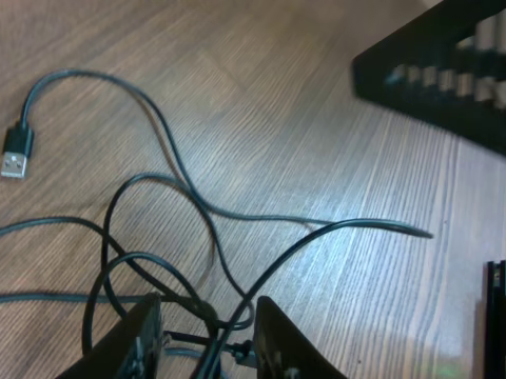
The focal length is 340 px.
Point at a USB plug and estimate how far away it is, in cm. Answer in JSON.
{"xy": [18, 143], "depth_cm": 19.8}
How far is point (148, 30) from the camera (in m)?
0.279
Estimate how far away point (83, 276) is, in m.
0.202
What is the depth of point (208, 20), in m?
0.317
